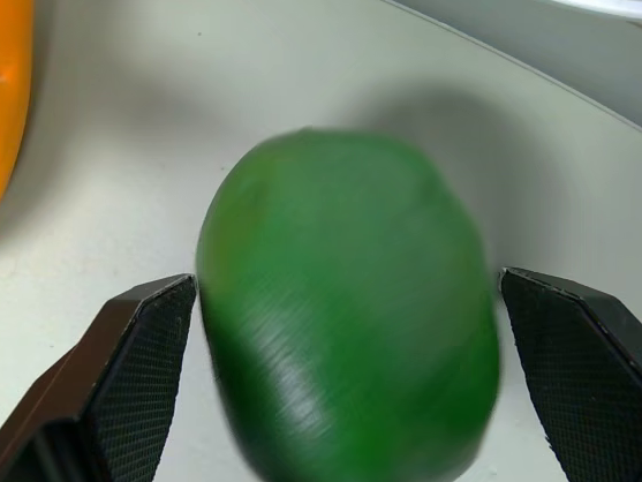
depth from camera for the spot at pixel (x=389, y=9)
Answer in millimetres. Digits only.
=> 112
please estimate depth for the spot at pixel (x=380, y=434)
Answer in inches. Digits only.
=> 2.6
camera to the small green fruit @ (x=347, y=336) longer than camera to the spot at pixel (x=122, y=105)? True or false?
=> False.
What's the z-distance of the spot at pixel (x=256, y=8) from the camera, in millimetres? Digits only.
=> 119
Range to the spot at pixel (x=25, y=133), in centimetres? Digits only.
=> 13.1
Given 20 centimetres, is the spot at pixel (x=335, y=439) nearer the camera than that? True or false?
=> True.
